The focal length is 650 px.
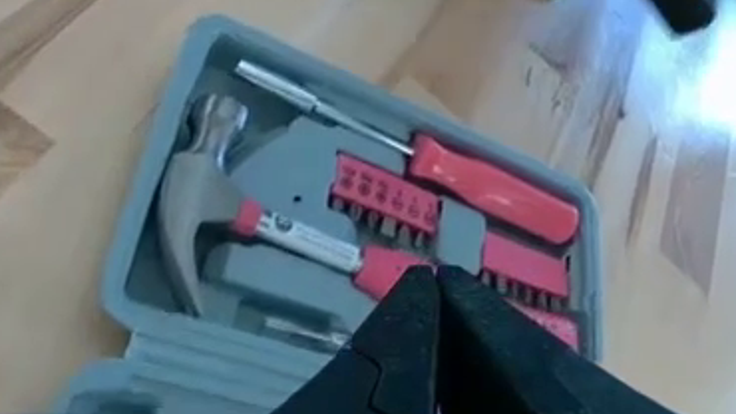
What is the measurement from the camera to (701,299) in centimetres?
37.0

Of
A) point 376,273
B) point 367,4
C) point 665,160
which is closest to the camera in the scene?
point 376,273

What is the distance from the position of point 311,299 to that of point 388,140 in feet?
0.256

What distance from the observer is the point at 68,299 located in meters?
0.205

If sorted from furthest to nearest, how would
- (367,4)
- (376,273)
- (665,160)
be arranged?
(665,160)
(367,4)
(376,273)

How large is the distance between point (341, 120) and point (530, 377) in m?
0.199

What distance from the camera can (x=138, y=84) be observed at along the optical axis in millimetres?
241

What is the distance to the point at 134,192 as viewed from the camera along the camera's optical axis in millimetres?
206

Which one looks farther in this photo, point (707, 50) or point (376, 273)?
point (707, 50)

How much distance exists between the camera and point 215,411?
7.61 inches

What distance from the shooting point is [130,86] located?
0.786ft

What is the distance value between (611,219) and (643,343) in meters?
0.067

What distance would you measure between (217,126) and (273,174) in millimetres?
27

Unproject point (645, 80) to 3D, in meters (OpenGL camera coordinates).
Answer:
(0.182, 0.083, -0.421)

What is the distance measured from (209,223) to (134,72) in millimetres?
77

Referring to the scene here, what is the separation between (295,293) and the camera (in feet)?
0.728

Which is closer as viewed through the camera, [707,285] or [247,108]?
[247,108]

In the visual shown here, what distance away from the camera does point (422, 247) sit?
10.37 inches

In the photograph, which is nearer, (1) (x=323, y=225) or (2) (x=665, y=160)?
(1) (x=323, y=225)

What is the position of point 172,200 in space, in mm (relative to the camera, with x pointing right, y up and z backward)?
(-62, 2, -203)

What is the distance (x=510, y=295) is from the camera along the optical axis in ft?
0.905

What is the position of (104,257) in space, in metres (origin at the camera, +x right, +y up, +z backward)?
(-0.089, -0.017, -0.215)

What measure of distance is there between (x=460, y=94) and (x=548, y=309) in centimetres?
11.6
